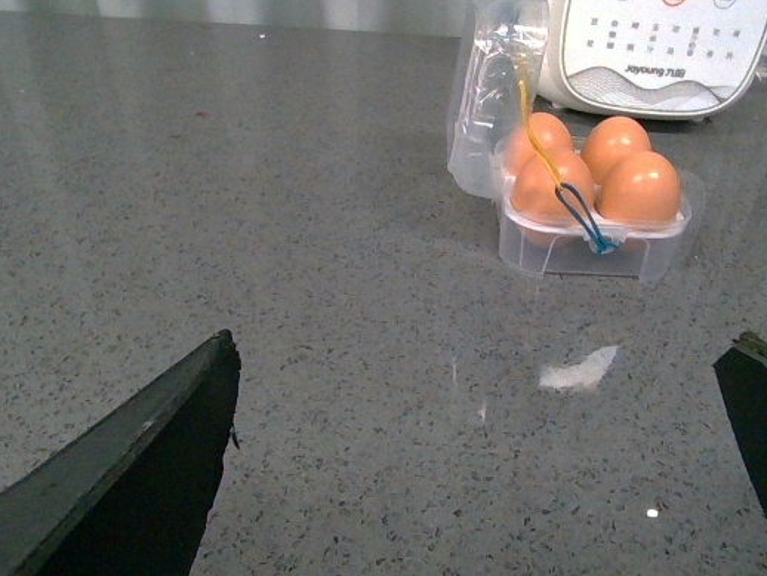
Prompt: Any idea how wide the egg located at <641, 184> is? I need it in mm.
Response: 39 millimeters.

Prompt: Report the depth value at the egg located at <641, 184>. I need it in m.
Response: 0.301 meters.

